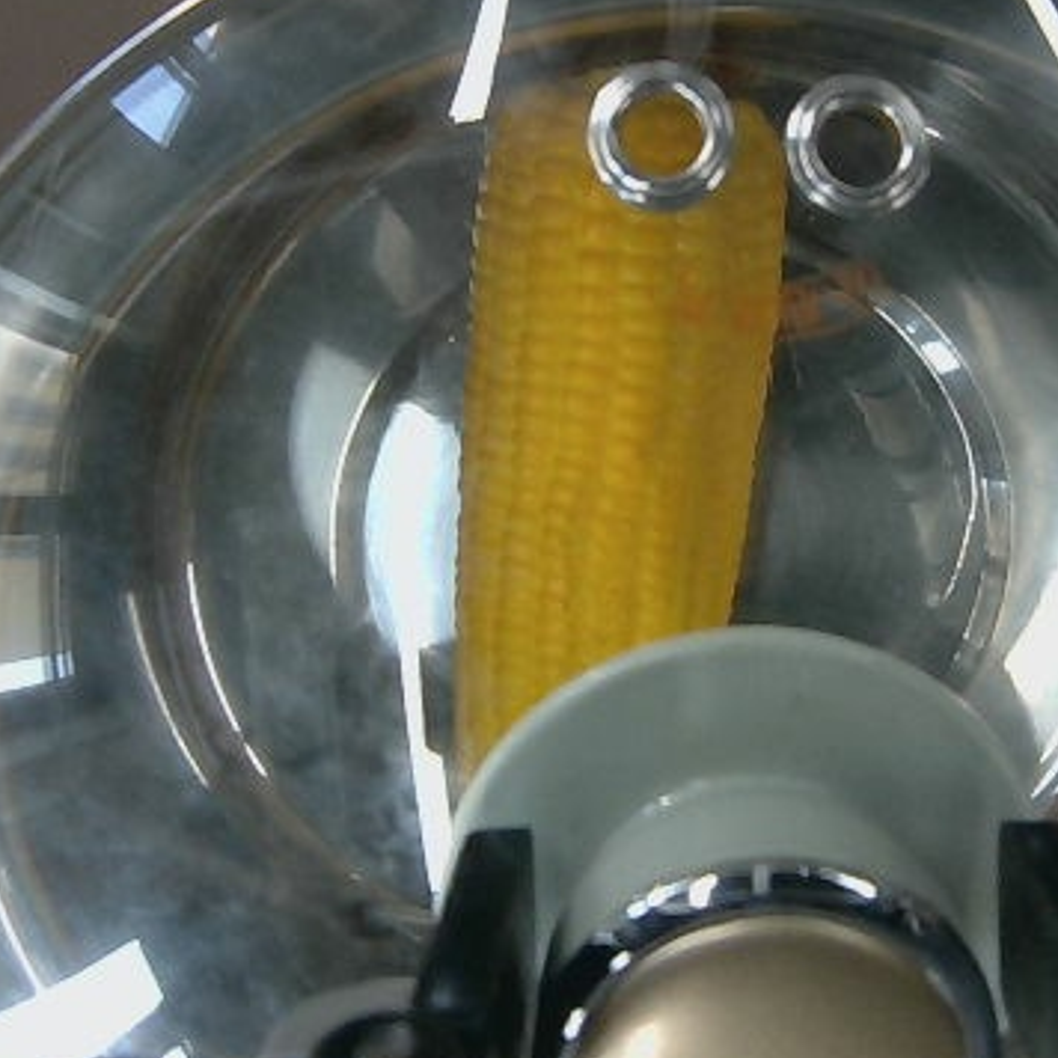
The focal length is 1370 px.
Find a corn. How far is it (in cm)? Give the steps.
Pixel: (625, 316)
Opposite edges: (466, 424), (757, 442)
Size in pixels = √((757 − 466)² + (442 − 424)²) = 292 px
Physical size ≈ 4.8 cm
Depth = focal length × physical size ÷ size in pixels = 1370 × 4.8 ÷ 292 = 22.5 cm
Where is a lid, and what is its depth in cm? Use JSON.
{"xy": [907, 271], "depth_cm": 26.1}
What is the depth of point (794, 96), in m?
0.210
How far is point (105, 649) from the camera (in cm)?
21.7
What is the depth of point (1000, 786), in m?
0.154
